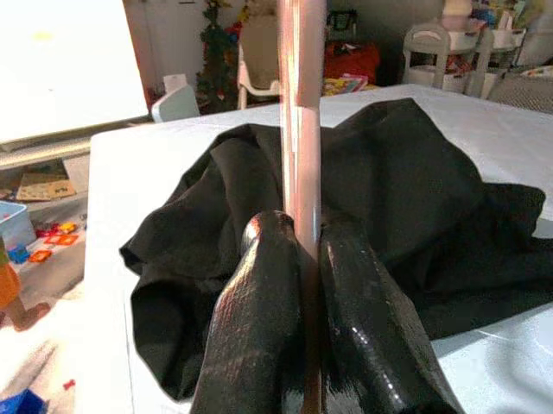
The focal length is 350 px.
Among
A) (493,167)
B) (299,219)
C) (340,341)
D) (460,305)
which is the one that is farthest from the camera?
(493,167)

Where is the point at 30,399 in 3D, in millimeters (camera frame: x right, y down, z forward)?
(-613, 477, 865)

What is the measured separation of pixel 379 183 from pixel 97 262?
244 millimetres

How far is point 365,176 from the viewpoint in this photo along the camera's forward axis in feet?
0.794

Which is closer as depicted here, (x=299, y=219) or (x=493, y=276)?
(x=299, y=219)

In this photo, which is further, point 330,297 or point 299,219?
point 299,219

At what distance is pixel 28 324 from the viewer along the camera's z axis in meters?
1.143

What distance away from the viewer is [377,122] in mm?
270

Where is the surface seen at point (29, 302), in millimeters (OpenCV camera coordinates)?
(-877, 338, 1228)

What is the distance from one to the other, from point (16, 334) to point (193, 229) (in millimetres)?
1220

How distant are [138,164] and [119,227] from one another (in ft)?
0.605

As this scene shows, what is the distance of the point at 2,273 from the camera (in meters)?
1.041

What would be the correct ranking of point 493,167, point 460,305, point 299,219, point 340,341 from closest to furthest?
point 340,341 < point 299,219 < point 460,305 < point 493,167

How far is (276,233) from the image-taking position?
78 mm

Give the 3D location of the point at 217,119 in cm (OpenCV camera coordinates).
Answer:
(-12.8, -17.7, 72.0)

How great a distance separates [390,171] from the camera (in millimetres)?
242

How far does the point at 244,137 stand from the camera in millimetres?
311

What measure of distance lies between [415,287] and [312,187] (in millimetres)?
167

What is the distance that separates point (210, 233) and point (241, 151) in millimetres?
81

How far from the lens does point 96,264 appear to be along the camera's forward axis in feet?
0.988

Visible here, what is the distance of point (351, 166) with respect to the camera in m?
0.247

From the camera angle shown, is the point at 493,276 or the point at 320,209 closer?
the point at 320,209

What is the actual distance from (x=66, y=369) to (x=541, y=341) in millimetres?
1157
